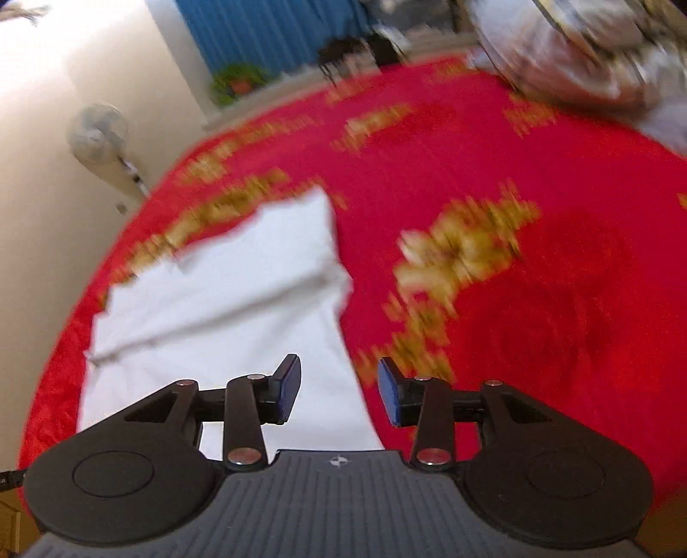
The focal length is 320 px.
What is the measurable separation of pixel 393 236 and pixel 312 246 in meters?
0.104

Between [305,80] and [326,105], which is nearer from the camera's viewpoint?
[326,105]

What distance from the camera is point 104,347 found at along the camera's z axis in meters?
0.428

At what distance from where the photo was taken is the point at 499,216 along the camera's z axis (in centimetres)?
37.2

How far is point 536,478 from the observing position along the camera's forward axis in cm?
4.5

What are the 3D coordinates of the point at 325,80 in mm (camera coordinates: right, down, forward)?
(-97, -1355, 1785)

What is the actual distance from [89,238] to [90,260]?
5.99 inches

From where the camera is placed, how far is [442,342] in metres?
0.282

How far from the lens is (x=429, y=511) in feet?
0.139

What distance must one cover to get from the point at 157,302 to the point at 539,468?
1.777 ft

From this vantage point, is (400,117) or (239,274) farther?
(400,117)

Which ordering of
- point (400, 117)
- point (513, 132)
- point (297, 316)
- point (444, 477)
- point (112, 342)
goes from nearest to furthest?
point (444, 477)
point (297, 316)
point (112, 342)
point (513, 132)
point (400, 117)

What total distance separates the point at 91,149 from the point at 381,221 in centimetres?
210.6

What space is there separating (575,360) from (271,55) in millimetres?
2802

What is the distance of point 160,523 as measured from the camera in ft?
0.114

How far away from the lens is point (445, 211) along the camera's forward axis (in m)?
0.415

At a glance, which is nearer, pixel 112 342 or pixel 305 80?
pixel 112 342

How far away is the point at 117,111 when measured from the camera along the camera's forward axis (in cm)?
144.5

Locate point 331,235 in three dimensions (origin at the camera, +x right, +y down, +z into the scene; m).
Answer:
(-0.010, -0.065, 0.394)

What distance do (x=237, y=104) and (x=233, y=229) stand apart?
1.822m

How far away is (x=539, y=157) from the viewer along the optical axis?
44.4cm

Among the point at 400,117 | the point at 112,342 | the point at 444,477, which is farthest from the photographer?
the point at 400,117

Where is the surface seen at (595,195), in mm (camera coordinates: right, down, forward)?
(365, -132, 338)
